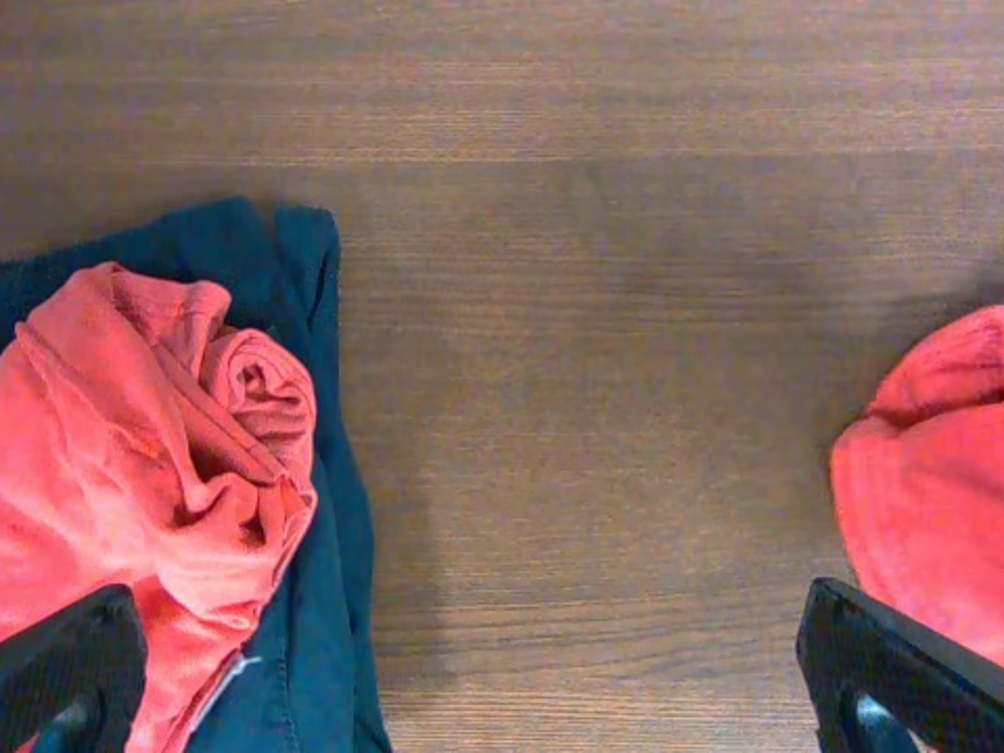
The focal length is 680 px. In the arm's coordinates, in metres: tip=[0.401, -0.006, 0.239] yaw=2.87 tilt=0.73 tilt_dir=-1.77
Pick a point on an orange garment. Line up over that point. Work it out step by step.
Orange garment: pixel (113, 469)
Spot straight below the gripper: (501, 580)
Gap right in the picture ≈ -0.143 m
Gap up in the picture ≈ 0.040 m
Picture right, in the arm's axes = (cos(yaw), sin(yaw)) = (cos(2.87), sin(2.87)) = (-0.963, 0.268)
Picture up, in the arm's axes = (-sin(yaw), cos(yaw)) = (-0.268, -0.963)
Move = gap right × picture right + gap up × picture up = -0.143 × (-0.963, 0.268) + 0.040 × (-0.268, -0.963) = (0.127, -0.077) m
Goal = tip + move = (0.401, -0.006) + (0.127, -0.077) = (0.528, -0.083) m
Distance to move = √(0.127² + (-0.077)²) = 0.149 m
Lined up to begin with (within 0.02 m)? 0.149 ≥ 0.02, so no
